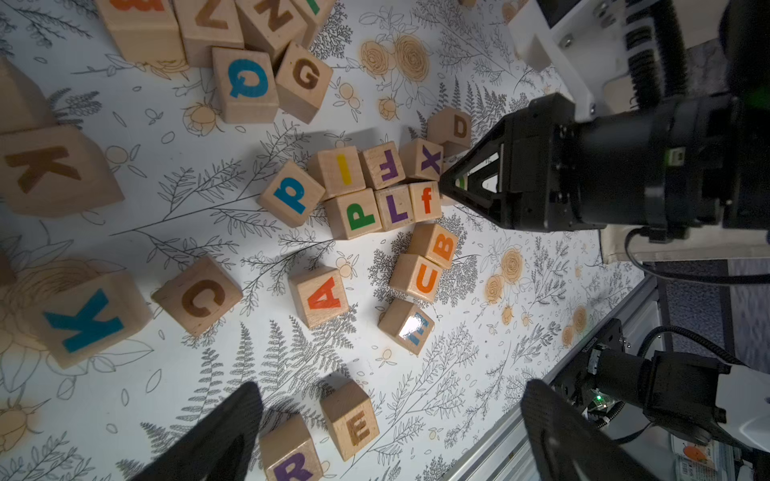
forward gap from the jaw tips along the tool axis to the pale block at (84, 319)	0.03 meters
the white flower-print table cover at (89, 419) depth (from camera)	0.14 meters
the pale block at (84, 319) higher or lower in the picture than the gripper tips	higher
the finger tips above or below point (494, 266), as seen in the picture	below
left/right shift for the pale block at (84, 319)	0.14 meters to the left
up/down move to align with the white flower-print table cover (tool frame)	0.06 meters down
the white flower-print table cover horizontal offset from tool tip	0.16 meters to the left
